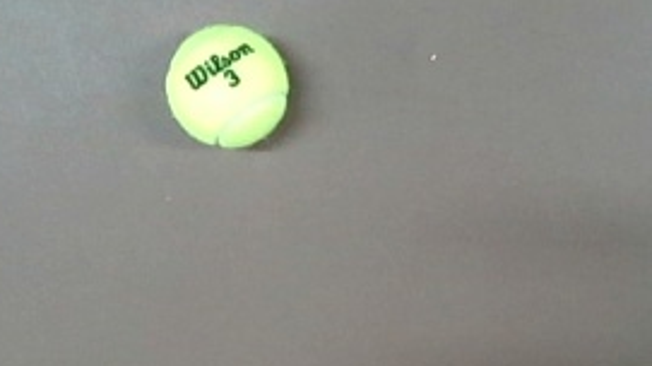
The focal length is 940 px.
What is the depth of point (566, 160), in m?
0.58
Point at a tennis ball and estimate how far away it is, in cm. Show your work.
Location: (229, 85)
Edge pixels: (227, 25), (227, 148)
Apparent size = 148 − 25 = 123 px
Real size ≈ 6.7 cm
Depth = focal length × real size / apparent size = 940 × 6.7 / 123 = 51.2 cm
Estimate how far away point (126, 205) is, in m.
0.58
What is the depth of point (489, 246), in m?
0.59
